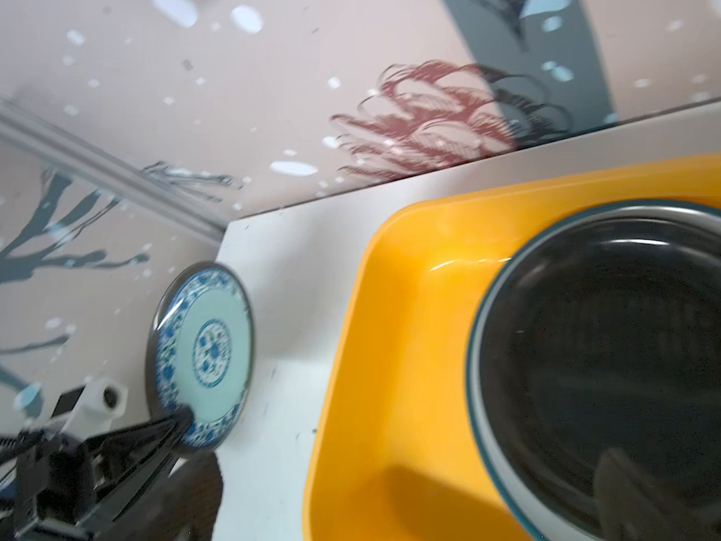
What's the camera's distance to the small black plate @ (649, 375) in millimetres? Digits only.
183
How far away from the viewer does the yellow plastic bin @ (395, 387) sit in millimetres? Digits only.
324
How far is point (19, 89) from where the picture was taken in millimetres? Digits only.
498
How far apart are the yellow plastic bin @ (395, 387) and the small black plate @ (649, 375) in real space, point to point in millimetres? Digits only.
189
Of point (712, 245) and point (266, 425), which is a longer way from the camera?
point (266, 425)
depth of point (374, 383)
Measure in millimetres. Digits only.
313
